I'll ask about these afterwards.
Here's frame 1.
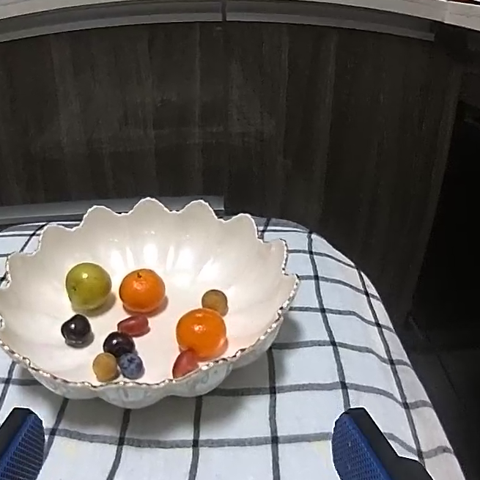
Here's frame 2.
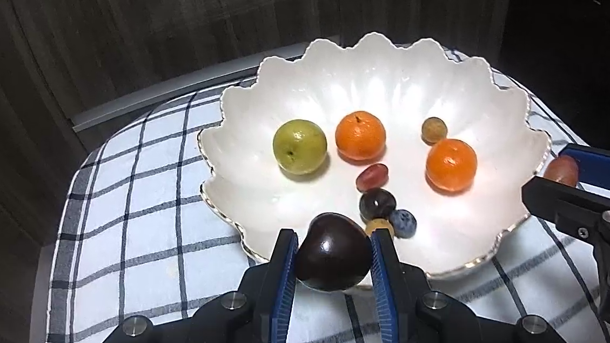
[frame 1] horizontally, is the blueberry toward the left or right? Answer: Left
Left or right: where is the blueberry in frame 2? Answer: Right
